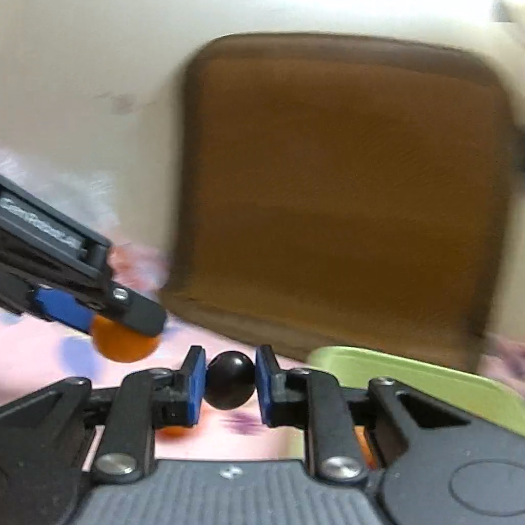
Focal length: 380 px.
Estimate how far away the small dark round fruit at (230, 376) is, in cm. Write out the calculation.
Real size ~ 2.2 cm
Opposite edges: (227, 410), (233, 350)
Size in the image = sqrt((233 - 227)**2 + (410 - 350)**2) = 60 px
Distance from the camera = focal length * real size / size in the image = 380 * 2.2 / 60 = 13.9 cm
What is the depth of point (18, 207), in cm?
12.1
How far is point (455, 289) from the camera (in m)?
0.351
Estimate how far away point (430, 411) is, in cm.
7.2
